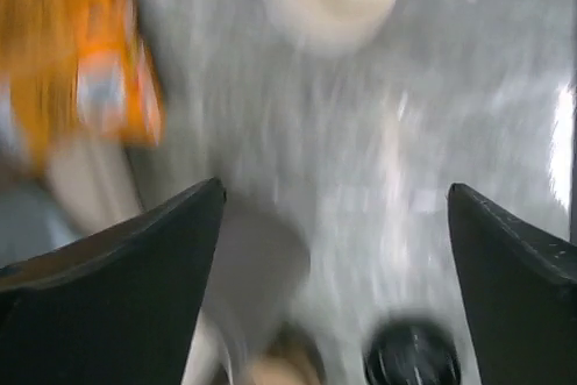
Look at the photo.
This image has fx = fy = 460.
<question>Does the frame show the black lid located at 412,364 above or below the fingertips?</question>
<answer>below</answer>
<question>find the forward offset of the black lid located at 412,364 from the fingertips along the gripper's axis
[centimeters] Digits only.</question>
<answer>2.5</answer>
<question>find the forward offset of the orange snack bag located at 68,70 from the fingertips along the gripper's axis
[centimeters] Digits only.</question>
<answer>19.0</answer>
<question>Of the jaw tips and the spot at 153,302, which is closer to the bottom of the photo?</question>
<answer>the spot at 153,302</answer>
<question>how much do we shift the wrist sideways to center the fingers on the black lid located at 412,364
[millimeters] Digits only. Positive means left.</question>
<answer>-62</answer>
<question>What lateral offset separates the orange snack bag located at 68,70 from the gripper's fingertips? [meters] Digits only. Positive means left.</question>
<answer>+0.226</answer>
